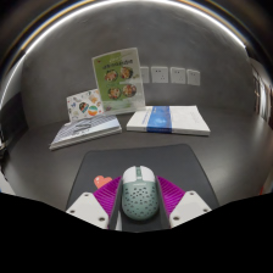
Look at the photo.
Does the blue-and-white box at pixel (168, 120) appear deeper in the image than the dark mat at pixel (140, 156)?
yes
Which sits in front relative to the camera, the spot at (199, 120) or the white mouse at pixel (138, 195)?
white mouse at pixel (138, 195)
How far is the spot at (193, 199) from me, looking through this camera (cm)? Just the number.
7.8
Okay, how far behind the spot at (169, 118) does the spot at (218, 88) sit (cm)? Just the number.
9.5
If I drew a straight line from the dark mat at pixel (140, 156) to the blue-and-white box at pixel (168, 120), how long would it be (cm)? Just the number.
19.7
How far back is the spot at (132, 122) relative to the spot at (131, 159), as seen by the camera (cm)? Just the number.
13.4
